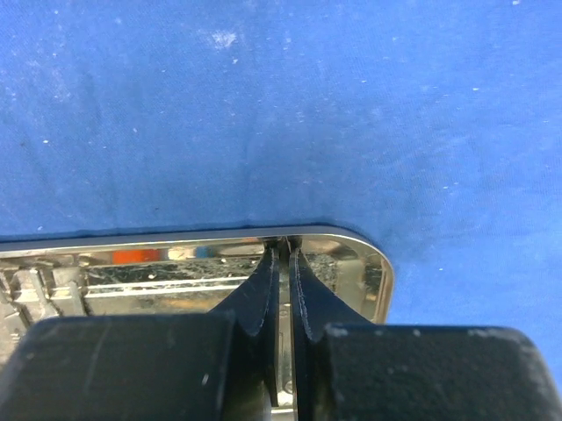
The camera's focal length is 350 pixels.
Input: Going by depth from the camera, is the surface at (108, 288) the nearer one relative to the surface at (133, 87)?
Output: no
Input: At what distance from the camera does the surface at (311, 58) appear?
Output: 9.7 centimetres
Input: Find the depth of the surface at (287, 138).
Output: 11.1 centimetres
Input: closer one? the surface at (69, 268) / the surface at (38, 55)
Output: the surface at (38, 55)
